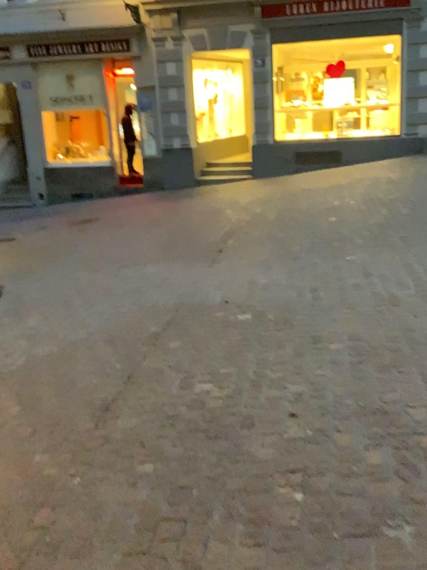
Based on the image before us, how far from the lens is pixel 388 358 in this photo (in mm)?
3250

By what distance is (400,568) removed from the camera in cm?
179

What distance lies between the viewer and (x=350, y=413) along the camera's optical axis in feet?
8.95

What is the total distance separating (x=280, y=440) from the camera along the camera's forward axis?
262 cm

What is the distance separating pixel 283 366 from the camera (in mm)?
3388

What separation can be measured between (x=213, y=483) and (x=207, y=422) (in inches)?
20.4

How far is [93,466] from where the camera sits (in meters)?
2.71

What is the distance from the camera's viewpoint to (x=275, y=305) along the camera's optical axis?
4.55 metres

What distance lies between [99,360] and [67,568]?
1989mm

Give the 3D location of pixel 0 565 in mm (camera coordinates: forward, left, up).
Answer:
(2162, 704, -925)

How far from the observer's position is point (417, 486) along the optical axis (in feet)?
6.97

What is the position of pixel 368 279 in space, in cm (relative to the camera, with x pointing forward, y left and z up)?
(474, -118, 4)

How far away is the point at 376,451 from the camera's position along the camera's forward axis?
2.39 meters

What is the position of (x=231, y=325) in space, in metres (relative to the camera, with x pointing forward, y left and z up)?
(4.26, -0.12, -0.28)
